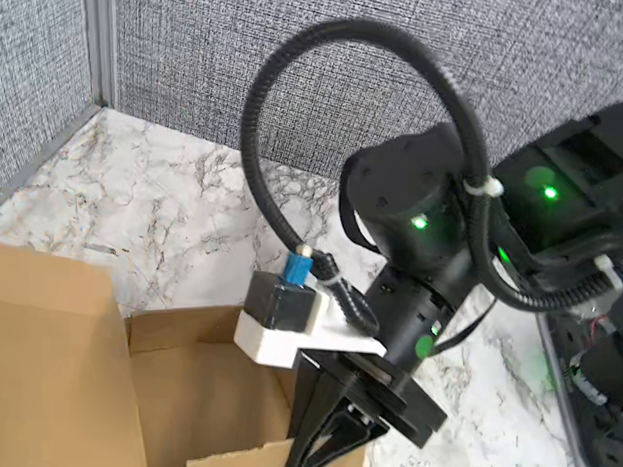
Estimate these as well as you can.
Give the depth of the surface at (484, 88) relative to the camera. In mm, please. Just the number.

700

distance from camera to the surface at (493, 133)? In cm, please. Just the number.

73.9

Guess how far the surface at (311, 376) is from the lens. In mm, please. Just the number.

290

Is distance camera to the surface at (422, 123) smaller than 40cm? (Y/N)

N.

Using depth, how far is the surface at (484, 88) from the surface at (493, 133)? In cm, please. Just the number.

7.1

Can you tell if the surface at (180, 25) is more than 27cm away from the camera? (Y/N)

Y.

